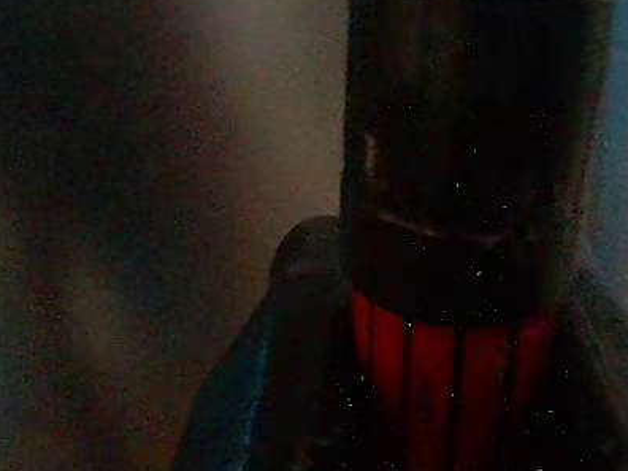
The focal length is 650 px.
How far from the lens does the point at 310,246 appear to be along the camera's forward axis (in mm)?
79

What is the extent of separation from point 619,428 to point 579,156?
2.5cm

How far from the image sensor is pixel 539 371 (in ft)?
0.210

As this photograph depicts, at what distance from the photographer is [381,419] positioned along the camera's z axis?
0.224 feet

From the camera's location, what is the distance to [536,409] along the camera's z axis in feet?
0.218

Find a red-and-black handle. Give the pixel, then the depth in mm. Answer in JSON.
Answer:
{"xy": [454, 302], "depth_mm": 58}

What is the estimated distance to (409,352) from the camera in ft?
0.205

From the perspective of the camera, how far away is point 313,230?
86 millimetres

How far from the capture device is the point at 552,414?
0.209ft

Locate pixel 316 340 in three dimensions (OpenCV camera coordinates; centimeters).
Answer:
(0.0, 1.0, 6.4)

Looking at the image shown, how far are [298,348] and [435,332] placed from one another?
0.013m

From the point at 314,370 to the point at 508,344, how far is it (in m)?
0.018

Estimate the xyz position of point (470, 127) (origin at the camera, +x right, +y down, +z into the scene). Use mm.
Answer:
(13, -9, 53)

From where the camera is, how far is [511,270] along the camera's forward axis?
0.186ft
